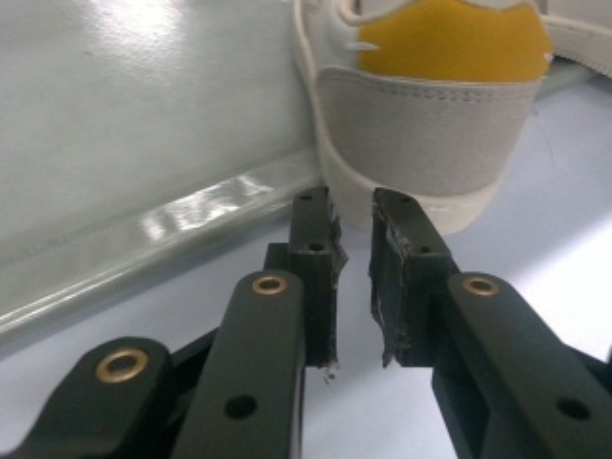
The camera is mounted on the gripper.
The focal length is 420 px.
Which sits further from the lens, the point at 402,333 or the point at 572,142?
Options: the point at 572,142 | the point at 402,333
the point at 572,142
Find how much deeper the point at 350,184 is than the point at 174,393 in this image.
Options: 97 mm | 48 mm | 69 mm
69 mm
Tell me how far into the scene the point at 18,217 sits, measured from the camera.
Options: 144 mm | 78 mm
144 mm
What's the as-the-crow-flies distance from the point at 174,393 to the point at 572,142?
Options: 94 mm | 443 mm | 204 mm
204 mm
From the point at 402,333, how far is the point at 435,276?
13 mm
The point at 435,276 is how far from the camera?
Options: 37 mm | 79 mm
79 mm
What depth would a depth sensor at the camera report for the point at 297,213?
Options: 135 mm | 48 mm | 96 mm | 68 mm
96 mm
In three-dimensional space, how far apart are the point at 350,184 and the point at 18,217?
Options: 112 mm | 208 mm
112 mm
